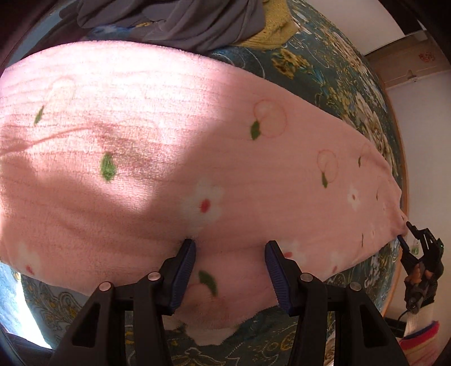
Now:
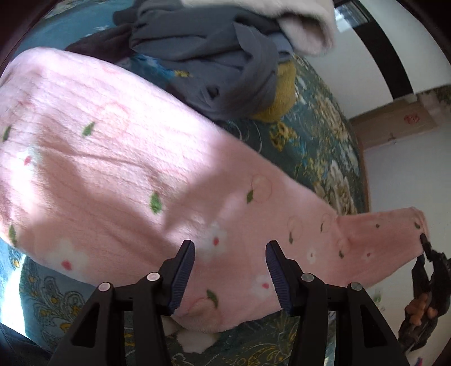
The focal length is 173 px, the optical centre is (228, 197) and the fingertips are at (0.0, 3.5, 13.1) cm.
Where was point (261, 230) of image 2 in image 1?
[279, 175]
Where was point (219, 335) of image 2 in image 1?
[237, 324]
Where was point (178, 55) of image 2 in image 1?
[125, 10]
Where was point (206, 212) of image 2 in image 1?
[187, 165]
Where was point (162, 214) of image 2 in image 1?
[117, 180]
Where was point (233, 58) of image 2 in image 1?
out of view
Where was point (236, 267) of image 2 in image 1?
[241, 235]
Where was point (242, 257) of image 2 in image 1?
[250, 219]
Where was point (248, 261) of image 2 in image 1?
[259, 224]
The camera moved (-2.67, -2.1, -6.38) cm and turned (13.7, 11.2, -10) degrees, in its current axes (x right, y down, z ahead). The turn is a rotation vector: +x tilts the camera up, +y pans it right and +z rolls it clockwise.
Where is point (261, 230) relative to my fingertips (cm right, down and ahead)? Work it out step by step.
Match in image 1: (279, 175)
Lens distortion: small
Without the rotation = (279, 175) rotated by (-13.7, -11.2, 10) degrees = (243, 223)
Disparity in x = 243 − 261 = -18 px
Pixels from centre = 243 − 228 = 15 px
Depth = (focal length × move right − pixels from centre × move ahead) / disparity = (173 × (-2.67) − 15 × (-6.38)) / (-18) = (-461.91 − (-95.7)) / (-18) = -366.21 / (-18) = 20.3 cm
Right of the camera ≈ 4.0 cm
Down from the camera ≈ 4.0 cm
From the fingertips = (right, down, depth) − fingertips = (4.0, 4.0, 20.3) − (0.0, 3.5, 13.1) = (4.0, 0.5, 7.2) cm
Is that point where the fingertips would close? no
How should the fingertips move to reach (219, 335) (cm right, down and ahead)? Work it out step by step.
Match in image 1: (237, 324)
Lens distortion: too large to triangulate
Estimated depth ≈ 17.3 cm
Right of the camera ≈ -1.2 cm
Down from the camera ≈ 18.1 cm
From the fingertips = (right, down, depth) − fingertips = (-1.2, 18.1, 17.3) − (0.0, 3.5, 13.1) = (-1.2, 14.6, 4.2) cm
Is that point where the fingertips would close? no
